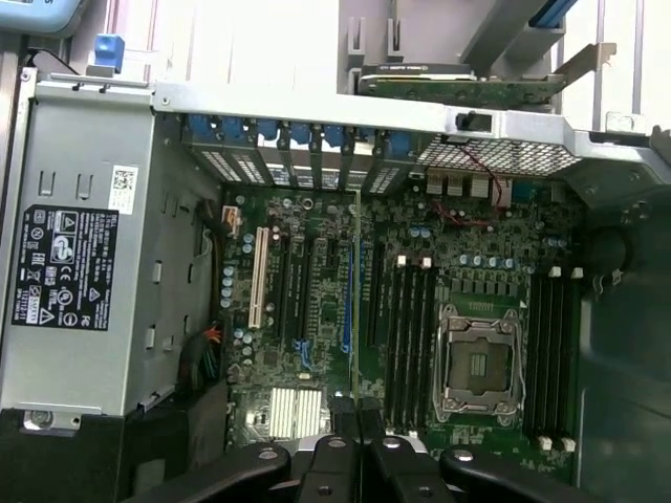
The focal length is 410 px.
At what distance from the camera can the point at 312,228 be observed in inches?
14.54

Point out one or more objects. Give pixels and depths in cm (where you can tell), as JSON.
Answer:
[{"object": "ram", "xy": [355, 292]}, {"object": "CPU socket", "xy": [478, 362], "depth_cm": 36.3}]

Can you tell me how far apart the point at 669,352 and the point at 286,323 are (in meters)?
0.282

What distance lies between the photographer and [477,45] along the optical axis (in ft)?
1.174

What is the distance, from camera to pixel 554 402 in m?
0.362

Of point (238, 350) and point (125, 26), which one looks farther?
point (125, 26)

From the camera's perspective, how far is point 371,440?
0.107m

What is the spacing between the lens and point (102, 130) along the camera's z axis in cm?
22.1

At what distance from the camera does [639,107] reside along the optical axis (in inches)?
15.93

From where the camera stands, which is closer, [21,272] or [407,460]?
[407,460]

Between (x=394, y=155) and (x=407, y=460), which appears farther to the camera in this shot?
(x=394, y=155)

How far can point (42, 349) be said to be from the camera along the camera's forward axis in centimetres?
21.3

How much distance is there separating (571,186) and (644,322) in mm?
115

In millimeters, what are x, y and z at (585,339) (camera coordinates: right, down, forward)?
(224, 74, 366)

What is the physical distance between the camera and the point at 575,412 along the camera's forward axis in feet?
1.192

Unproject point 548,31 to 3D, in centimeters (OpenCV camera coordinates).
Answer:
(18.9, -19.8, 36.0)

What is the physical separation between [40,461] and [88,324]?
73 mm

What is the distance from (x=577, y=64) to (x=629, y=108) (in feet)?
0.516
